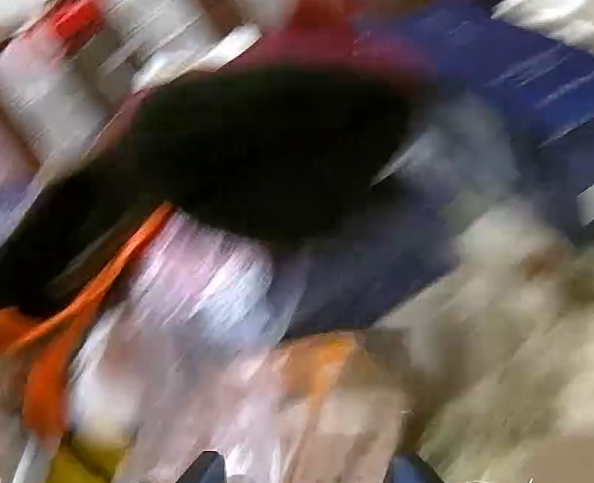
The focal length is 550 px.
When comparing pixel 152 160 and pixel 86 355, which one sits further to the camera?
pixel 86 355

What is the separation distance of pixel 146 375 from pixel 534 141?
15.8 centimetres

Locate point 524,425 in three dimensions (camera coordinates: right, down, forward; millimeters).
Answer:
(72, 57, 160)

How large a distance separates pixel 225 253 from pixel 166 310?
0.030 metres

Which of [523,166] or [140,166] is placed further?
[523,166]

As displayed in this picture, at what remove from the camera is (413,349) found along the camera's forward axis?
205 mm

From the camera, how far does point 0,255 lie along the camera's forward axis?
18.3 centimetres

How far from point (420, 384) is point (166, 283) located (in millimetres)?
98

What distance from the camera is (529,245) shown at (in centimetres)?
21.4

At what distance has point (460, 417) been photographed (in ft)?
0.570

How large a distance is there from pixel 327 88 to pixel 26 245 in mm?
126

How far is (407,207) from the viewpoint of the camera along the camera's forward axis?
0.209 m

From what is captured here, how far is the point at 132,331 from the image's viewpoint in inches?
7.79

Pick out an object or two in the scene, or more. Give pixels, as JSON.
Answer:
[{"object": "clear orange-trimmed package", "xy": [317, 466]}]

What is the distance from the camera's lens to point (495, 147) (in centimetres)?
21.2

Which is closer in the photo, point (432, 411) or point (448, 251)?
point (432, 411)

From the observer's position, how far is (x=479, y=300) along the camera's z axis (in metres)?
0.206

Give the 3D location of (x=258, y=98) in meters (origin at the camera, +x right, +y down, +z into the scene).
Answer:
(-0.010, -0.038, 0.146)
